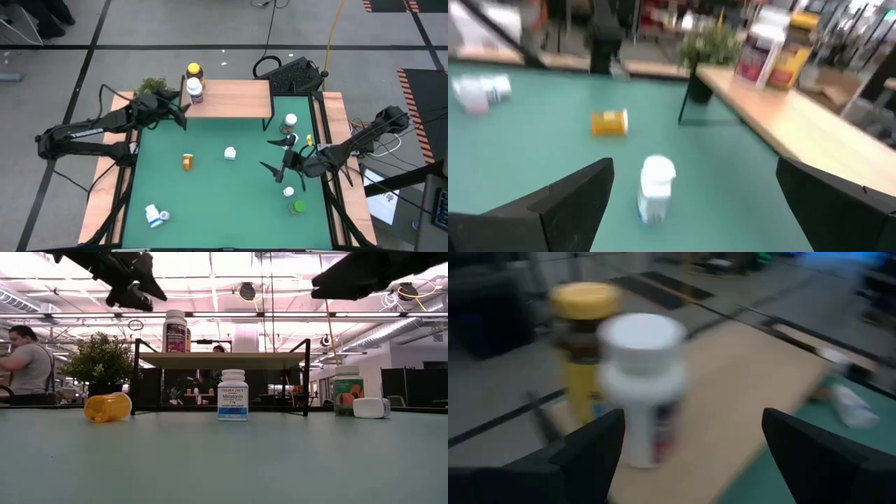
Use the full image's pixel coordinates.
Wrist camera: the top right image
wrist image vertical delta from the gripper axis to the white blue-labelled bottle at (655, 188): 11.3cm down
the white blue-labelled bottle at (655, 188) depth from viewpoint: 27.8cm
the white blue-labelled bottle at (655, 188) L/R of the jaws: left
